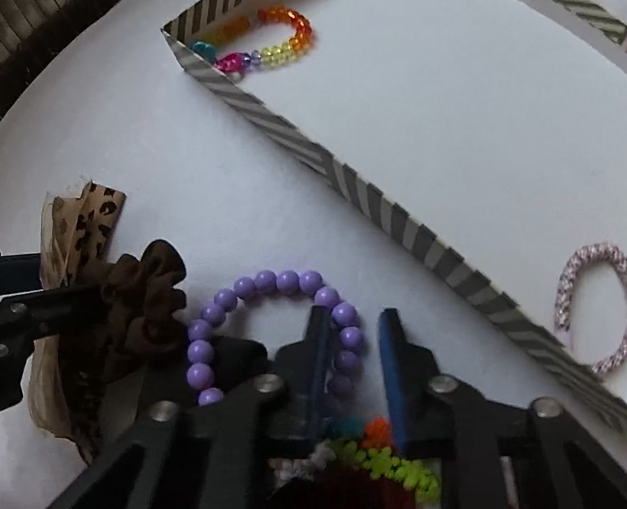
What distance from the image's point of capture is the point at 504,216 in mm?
133

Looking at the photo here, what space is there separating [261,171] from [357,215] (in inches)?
2.00

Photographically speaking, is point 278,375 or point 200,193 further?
point 200,193

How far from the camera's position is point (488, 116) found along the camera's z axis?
0.487 feet

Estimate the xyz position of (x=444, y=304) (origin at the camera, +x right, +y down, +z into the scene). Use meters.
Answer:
(0.051, 0.020, 0.127)

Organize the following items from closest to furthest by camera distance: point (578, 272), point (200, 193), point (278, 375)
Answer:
point (278, 375), point (578, 272), point (200, 193)

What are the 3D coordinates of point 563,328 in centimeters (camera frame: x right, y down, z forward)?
(10.1, 3.3, 11.1)

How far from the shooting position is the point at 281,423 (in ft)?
0.24

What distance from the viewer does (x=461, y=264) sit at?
0.10 m

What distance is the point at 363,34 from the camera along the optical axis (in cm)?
17.7

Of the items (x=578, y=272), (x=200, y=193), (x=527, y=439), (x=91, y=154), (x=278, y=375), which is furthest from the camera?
(x=91, y=154)

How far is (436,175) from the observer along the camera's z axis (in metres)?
0.14

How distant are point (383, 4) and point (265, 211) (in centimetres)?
16.8

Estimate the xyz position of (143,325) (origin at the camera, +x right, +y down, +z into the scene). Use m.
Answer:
(-0.062, 0.026, 0.112)

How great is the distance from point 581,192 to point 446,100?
0.09 meters

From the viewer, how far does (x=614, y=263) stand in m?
0.11

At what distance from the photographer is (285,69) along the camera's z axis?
0.574ft

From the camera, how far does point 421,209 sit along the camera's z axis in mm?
140

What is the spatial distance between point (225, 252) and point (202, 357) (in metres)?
0.05

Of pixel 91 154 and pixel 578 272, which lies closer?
pixel 578 272

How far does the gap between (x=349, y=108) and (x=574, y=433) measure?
16.3 cm

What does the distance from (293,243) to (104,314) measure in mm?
91
